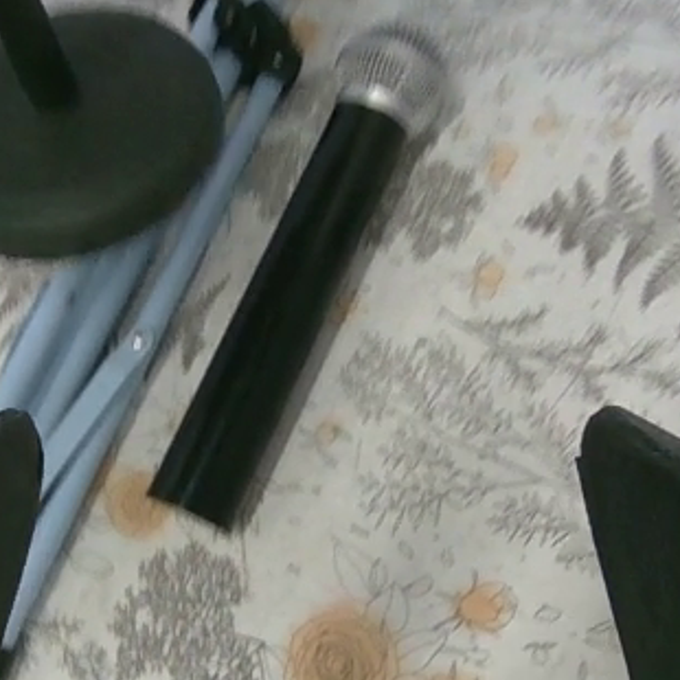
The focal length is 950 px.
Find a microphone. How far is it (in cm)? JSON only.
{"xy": [391, 73], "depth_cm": 40.1}
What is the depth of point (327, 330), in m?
0.401
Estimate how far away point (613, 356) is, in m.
0.361
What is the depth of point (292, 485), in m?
0.372
